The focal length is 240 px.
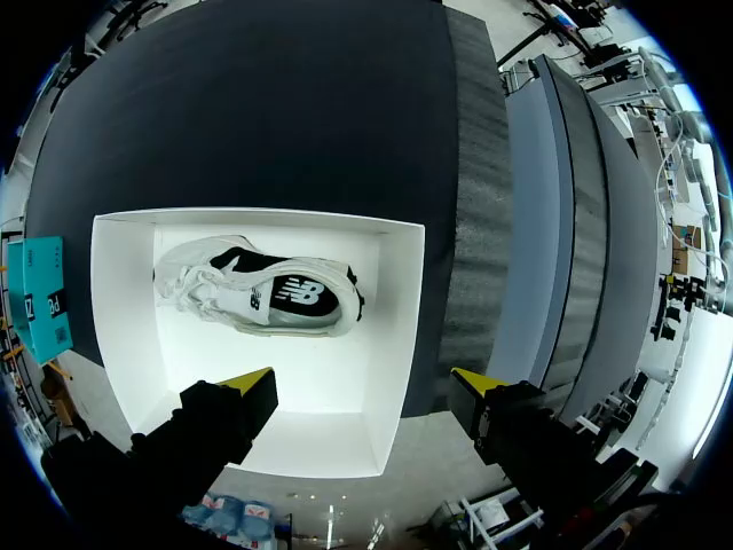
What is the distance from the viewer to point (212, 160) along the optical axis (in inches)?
10.99

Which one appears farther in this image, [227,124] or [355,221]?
[227,124]

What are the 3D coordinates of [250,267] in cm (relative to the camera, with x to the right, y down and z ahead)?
(-12.3, -1.4, 24.0)

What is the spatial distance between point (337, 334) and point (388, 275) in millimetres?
97

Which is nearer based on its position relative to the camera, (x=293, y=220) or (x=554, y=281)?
(x=293, y=220)

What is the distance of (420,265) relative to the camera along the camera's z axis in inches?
8.01

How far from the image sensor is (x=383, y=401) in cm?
27.6

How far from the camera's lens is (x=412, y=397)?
15.33 inches

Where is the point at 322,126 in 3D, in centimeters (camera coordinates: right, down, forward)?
(-6.2, -22.6, 30.0)

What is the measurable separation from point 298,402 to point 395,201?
0.350 metres

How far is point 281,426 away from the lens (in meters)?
0.314

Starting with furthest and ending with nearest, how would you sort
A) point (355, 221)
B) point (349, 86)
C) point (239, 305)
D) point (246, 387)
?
point (349, 86), point (239, 305), point (355, 221), point (246, 387)

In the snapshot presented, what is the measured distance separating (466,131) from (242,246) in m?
0.405

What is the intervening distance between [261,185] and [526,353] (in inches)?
26.95

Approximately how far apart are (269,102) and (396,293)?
1.126 feet

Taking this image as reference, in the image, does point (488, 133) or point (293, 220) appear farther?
point (488, 133)

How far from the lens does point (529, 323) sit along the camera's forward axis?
19.52 inches

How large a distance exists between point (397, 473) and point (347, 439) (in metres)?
0.197

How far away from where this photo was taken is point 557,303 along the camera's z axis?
1.555 feet

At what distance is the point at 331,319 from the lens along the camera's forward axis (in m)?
0.281

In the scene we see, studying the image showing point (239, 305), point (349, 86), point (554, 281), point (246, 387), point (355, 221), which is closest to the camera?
point (246, 387)

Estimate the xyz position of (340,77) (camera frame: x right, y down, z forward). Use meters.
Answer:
(-0.039, -0.331, 0.289)

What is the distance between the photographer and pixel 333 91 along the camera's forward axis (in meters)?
0.292
